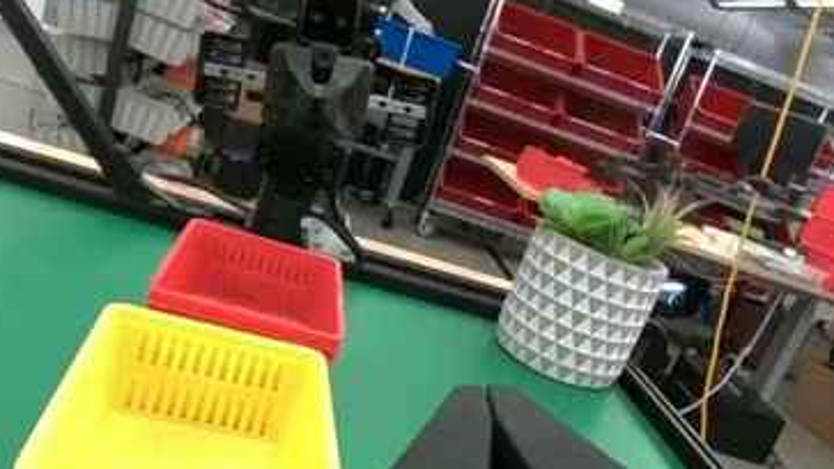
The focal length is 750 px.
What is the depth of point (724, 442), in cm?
278.6
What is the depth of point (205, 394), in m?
0.378
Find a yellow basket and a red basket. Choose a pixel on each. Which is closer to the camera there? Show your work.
Yellow basket: at (180, 463), depth ≈ 35.4 cm
Red basket: at (536, 37), depth ≈ 382.0 cm
Comparison: 35.4 < 382.0
Answer: yellow basket
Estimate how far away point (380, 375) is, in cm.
55.5
